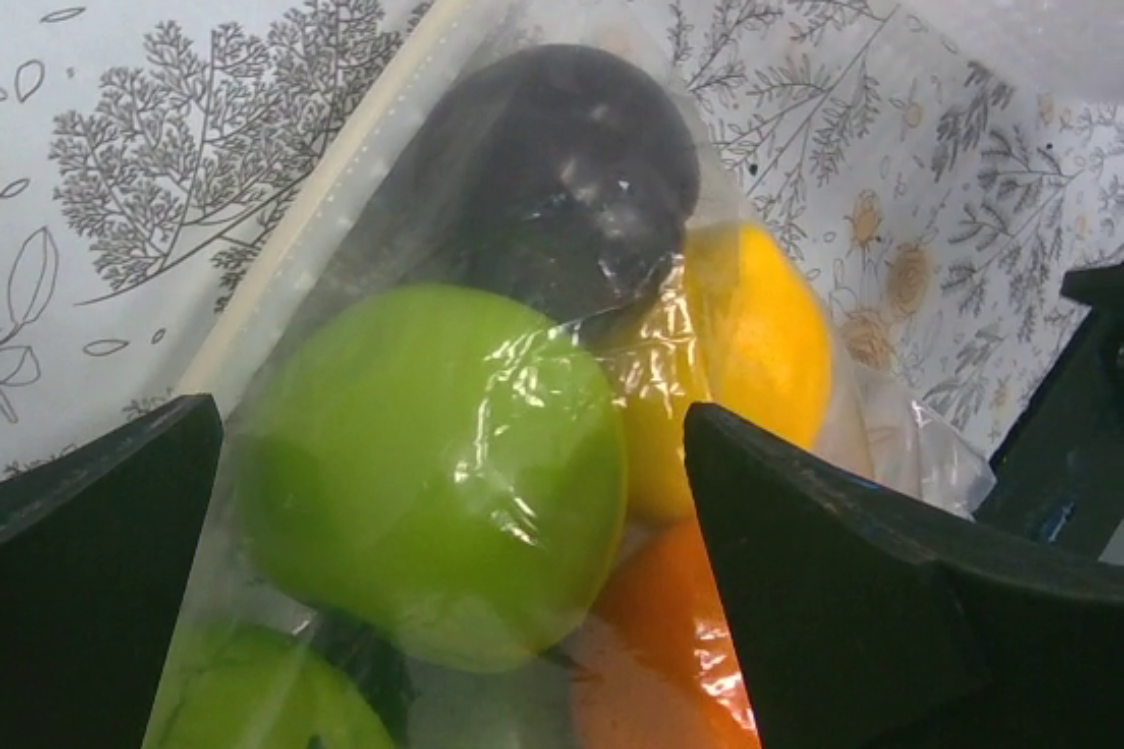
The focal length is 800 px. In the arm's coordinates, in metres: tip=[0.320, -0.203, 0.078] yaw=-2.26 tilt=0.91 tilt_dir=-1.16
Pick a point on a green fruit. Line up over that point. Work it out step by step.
Green fruit: pixel (434, 467)
Where the gripper would land: (449, 417)
Gap right in the image ≈ -0.006 m
Gap up in the image ≈ -0.007 m
Image right, in the arm's axes = (cos(yaw), sin(yaw)) = (cos(-2.26), sin(-2.26)) = (-0.636, -0.772)
Image up, in the arm's axes = (-sin(yaw), cos(yaw)) = (0.772, -0.636)
Move = gap right × image right + gap up × image up = -0.006 × (-0.636, -0.772) + (-0.007) × (0.772, -0.636) = (-0.002, 0.009) m
New position = tip + move = (0.320, -0.203) + (-0.002, 0.009) = (0.318, -0.194) m
Distance to move = √((-0.002)² + 0.009²) = 0.009 m
Lined up before moving (within 0.02 m)? 0.009 < 0.02, so yes
